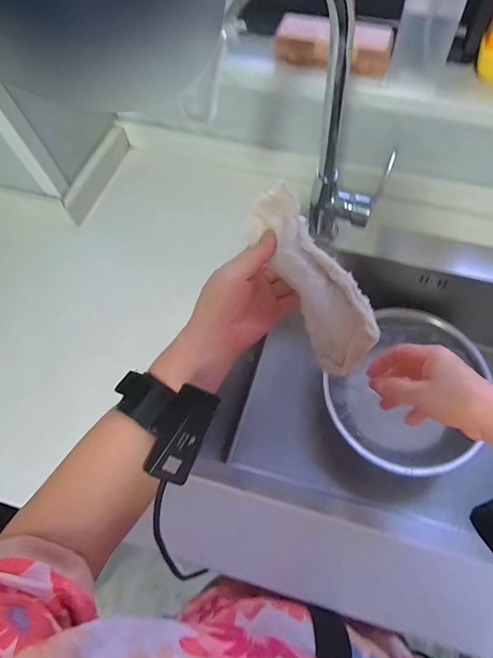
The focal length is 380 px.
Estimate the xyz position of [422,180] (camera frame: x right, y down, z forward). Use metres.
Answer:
(0.305, -0.255, 0.620)

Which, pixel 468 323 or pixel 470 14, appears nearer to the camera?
pixel 470 14

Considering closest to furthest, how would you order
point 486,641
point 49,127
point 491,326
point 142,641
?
point 142,641, point 486,641, point 49,127, point 491,326

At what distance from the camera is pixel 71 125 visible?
0.60 meters

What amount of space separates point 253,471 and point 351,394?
0.21m

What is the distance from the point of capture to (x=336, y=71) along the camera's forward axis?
0.38m

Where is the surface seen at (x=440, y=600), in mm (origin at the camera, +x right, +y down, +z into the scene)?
(255, 353, 476)

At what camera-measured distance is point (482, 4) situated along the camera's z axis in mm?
450

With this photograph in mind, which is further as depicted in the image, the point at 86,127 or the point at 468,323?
the point at 468,323

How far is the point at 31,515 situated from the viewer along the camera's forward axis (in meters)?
0.29

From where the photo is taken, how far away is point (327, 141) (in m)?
0.45

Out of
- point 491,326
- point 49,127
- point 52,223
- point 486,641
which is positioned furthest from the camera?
point 52,223

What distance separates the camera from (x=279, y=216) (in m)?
0.33

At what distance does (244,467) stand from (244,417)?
0.08 m

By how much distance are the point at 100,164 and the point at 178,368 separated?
1.536 feet

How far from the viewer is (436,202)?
2.120 feet

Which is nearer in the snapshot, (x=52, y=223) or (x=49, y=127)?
(x=49, y=127)

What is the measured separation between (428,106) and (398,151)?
0.07 meters

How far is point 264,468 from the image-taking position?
25.30 inches

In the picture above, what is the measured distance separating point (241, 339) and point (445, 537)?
1.455ft

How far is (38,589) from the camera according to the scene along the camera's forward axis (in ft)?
0.80

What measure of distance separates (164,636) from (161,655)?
0.01 meters

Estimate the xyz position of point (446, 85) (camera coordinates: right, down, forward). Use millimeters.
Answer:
(285, -344, 505)
